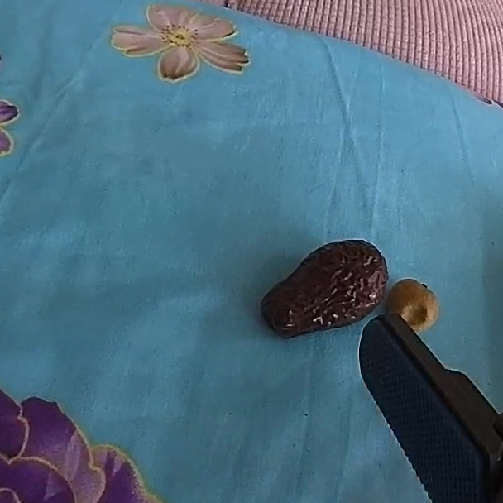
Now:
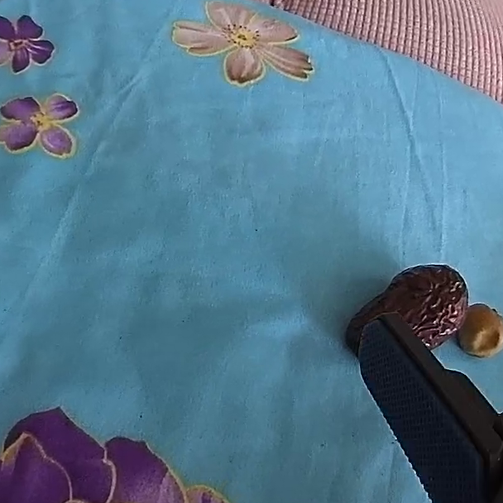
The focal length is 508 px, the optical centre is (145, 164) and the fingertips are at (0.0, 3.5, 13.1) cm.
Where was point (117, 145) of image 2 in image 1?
[49, 142]
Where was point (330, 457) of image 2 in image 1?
[237, 427]
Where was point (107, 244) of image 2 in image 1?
[33, 230]
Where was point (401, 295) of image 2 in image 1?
[312, 270]
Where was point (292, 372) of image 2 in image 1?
[203, 345]
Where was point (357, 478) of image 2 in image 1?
[266, 449]
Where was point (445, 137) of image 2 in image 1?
[384, 119]
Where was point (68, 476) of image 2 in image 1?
out of view
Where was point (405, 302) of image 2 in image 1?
[315, 277]
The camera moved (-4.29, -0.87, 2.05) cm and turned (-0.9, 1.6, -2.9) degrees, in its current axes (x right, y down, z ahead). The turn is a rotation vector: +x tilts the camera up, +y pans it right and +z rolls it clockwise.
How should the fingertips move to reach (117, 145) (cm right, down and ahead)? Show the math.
Same point in image 1: (49, 142)
Lens distortion: small
Corrected for the turn = (49, 142) rotated by (0.9, -1.6, 2.9) degrees = (36, 129)
Disparity in x = 36 - 117 = -81 px
Pixels from centre = 36 - 145 = -109 px
Depth = (focal length * move right - pixels from centre * move ahead) / disparity = (508 * (-4.29) - (-109) * 2.05) / (-81) = (-2179.32 - (-223.45)) / (-81) = -1955.87 / (-81) = 24.1 cm
Right of the camera = (x - centre x) * depth / focal length = (117 - 145) * 24.1 / 508 = -1.3 cm
Down from the camera = (y - centre y) * depth / focal length = (145 - 164) * 24.1 / 508 = -0.9 cm
Offset = (right, down, depth) - fingertips = (-1.3, -0.9, 24.1) - (0.0, 3.5, 13.1) = (-1.3, -4.4, 11.0) cm
Is that point where the fingertips would close? no
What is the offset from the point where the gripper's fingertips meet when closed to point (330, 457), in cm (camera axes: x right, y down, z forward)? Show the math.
Same point in image 1: (237, 427)
Lens distortion: too large to triangulate
Estimated depth ≈ 15.6 cm
Right of the camera ≈ 6.8 cm
Down from the camera ≈ 10.8 cm
Offset = (right, down, depth) - fingertips = (6.8, 10.8, 15.6) - (0.0, 3.5, 13.1) = (6.8, 7.3, 2.5) cm
Is that point where the fingertips would close? no
